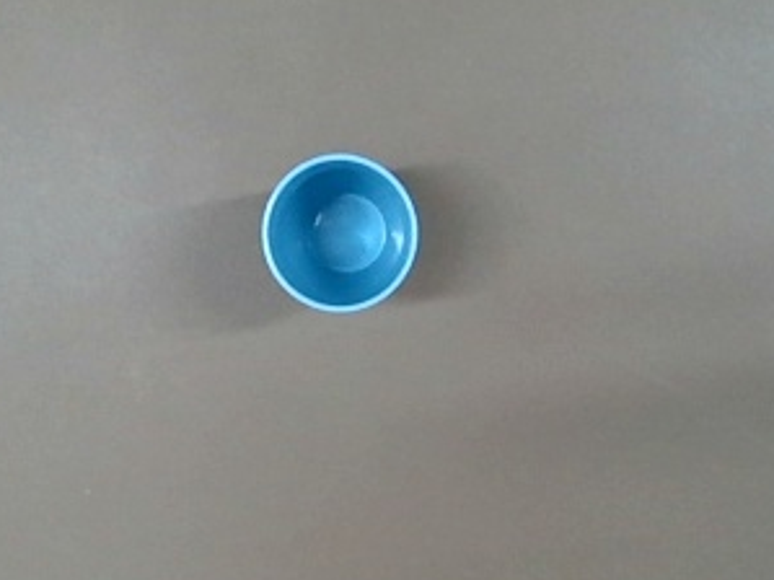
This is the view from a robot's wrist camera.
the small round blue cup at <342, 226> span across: 3.4 inches.
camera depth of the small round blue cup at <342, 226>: 23.6 inches.
